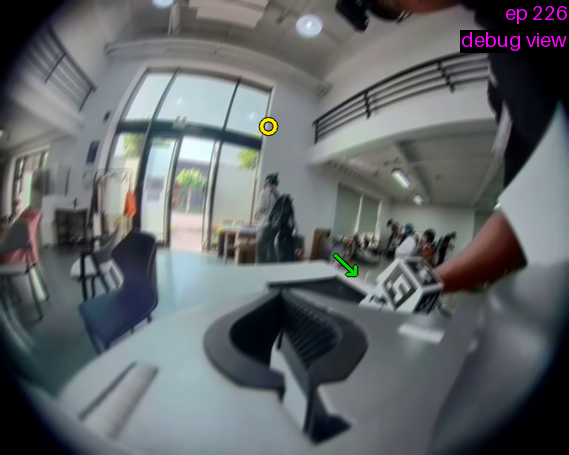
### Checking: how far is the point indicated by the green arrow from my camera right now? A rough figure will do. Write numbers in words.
two hundred ninety-seven centimetres

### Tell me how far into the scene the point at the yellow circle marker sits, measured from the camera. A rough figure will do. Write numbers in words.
two hundred seventy-two centimetres

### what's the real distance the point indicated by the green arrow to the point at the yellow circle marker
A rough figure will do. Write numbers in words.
four hundred fourteen centimetres

